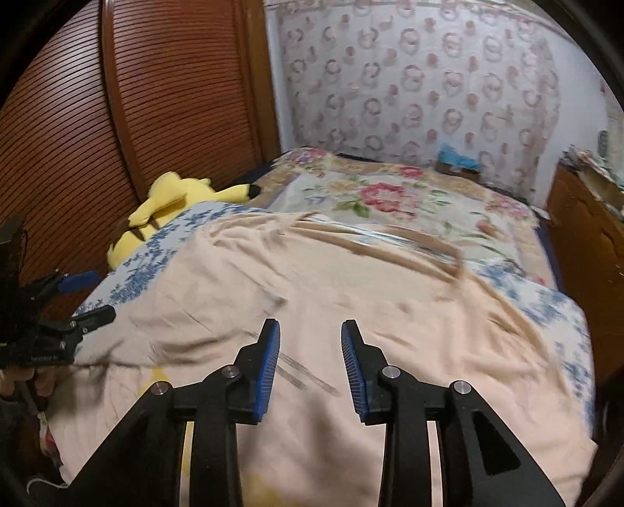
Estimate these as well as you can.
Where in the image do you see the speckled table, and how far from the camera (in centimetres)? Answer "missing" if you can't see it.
missing
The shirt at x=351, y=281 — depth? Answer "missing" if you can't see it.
21.0 centimetres
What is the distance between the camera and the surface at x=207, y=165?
100.1 centimetres
